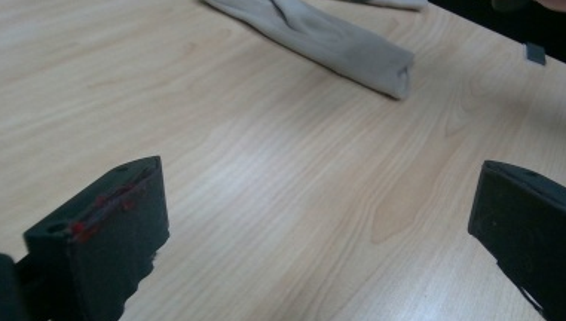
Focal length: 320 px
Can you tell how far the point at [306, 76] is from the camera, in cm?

28.4

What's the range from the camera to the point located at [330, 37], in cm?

32.0

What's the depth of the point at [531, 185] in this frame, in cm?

7.3

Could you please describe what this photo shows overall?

The photo looks onto a pale, wood-grained surface, with two dark gripper fingers at the lower left and right edges. A folded piece of greyish-beige fabric lies near the top, and the middle of the surface is empty. The left finger has some reddish marks on it.

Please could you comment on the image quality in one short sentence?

The image is somewhat soft and grainy, with a pale sheen of light on the surface.

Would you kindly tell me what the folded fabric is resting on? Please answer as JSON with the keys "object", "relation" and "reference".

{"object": "folded fabric", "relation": "on", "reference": "light wood-grained surface"}

